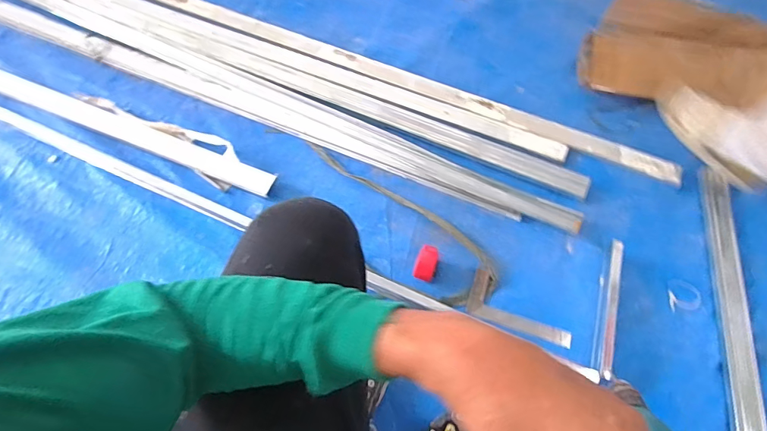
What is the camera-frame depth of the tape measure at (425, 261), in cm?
84.3
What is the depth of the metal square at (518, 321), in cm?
83.6
